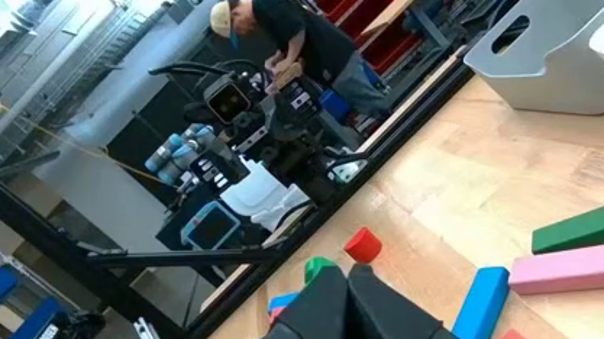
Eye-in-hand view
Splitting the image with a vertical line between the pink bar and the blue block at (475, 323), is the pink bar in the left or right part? right
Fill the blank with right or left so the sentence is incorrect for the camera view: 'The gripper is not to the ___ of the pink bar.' left
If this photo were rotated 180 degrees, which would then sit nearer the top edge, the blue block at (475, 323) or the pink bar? the blue block
